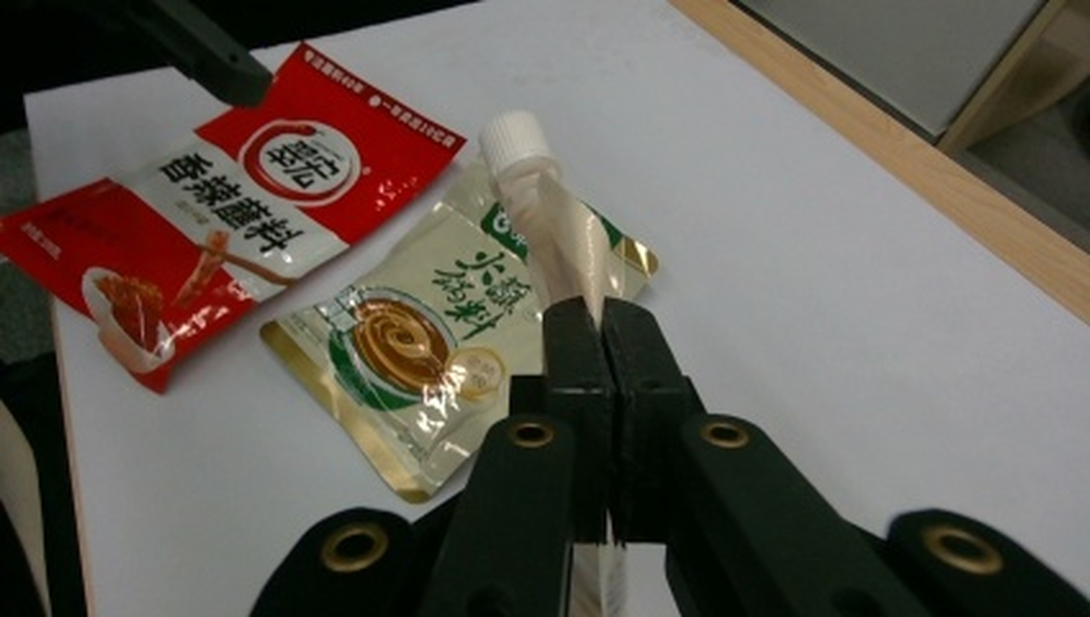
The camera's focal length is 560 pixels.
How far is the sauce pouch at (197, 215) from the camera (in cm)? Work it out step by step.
Real size ~ 21.8 cm
Endpoints: (78, 308), (369, 84)
Size in the image = sqrt((369 - 78)**2 + (308 - 84)**2) = 367 px
Distance from the camera = focal length * real size / size in the image = 560 * 21.8 / 367 = 33.3 cm
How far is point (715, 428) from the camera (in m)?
0.07
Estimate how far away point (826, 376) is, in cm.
29.1
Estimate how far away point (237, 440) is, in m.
0.26
